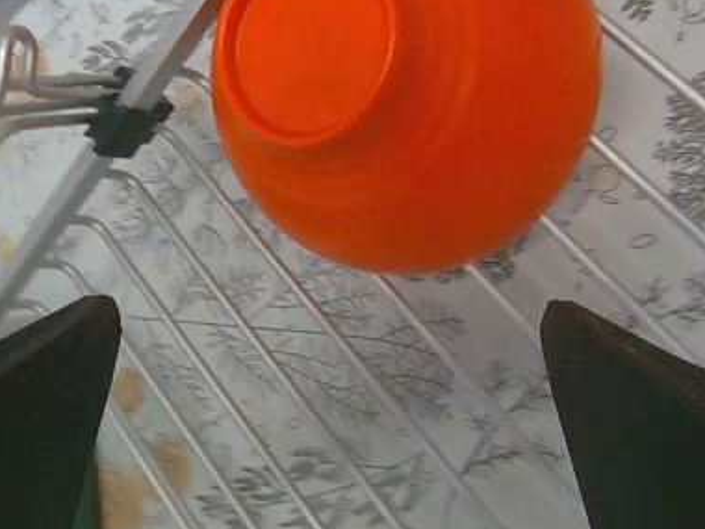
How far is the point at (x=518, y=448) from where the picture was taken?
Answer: 24.8 centimeters
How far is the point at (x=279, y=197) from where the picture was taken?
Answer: 18.4 centimeters
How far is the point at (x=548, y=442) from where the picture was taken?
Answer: 24.3 centimeters
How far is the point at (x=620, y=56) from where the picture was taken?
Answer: 22.5 centimeters
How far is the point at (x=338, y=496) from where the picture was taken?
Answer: 28.1 centimeters
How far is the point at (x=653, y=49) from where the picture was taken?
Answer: 22.1 centimeters
